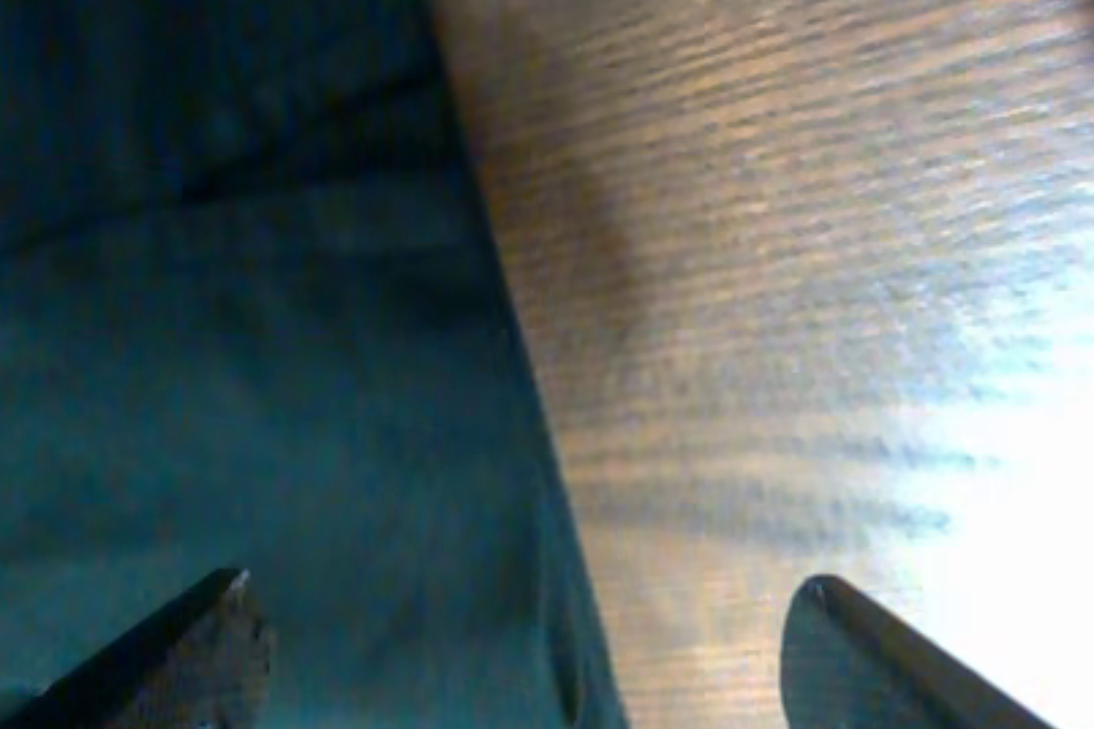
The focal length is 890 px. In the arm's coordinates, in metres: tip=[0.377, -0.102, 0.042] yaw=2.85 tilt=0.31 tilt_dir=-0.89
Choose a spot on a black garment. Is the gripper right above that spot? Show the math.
Black garment: pixel (91, 352)
Spot straight below the gripper: (603, 434)
Error right in the picture ≈ -0.098 m
Error up in the picture ≈ 0.005 m
Picture right, in the arm's axes = (cos(yaw), sin(yaw)) = (cos(2.85), sin(2.85)) = (-0.958, 0.287)
Picture up, in the arm's axes = (-sin(yaw), cos(yaw)) = (-0.287, -0.958)
Move = error right × picture right + error up × picture up = -0.098 × (-0.958, 0.287) + 0.005 × (-0.287, -0.958) = (0.092, -0.033) m
New position = tip + move = (0.377, -0.102) + (0.092, -0.033) = (0.469, -0.135) m
Length of the move = √(0.092² + (-0.033)²) = 0.098 m
Lined up (within 0.02 m)? 0.098 ≥ 0.02, so no
